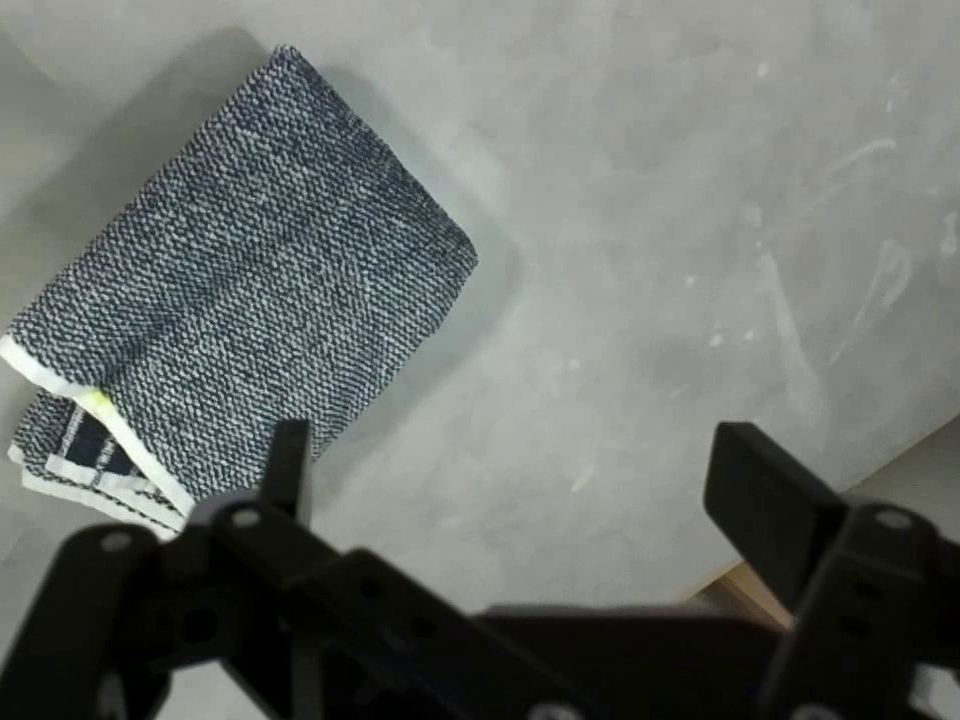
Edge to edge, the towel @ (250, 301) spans 176 millimeters.
